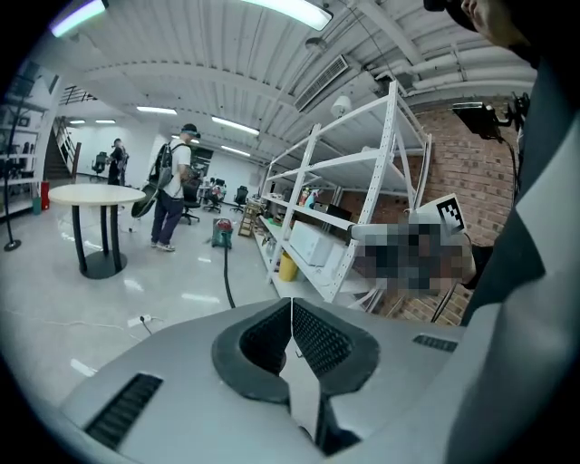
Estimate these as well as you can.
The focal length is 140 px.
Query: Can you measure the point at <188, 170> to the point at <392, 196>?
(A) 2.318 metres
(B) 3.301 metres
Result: A
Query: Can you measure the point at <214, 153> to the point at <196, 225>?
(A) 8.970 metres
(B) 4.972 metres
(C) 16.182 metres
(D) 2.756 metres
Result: B
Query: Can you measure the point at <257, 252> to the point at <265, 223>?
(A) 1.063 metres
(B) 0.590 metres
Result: B
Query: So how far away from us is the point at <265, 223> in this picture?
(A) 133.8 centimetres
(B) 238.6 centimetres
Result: B
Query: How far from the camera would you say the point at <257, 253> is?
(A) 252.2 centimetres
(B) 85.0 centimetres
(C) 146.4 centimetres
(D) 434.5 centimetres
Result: A
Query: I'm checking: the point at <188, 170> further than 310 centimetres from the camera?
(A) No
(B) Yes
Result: A
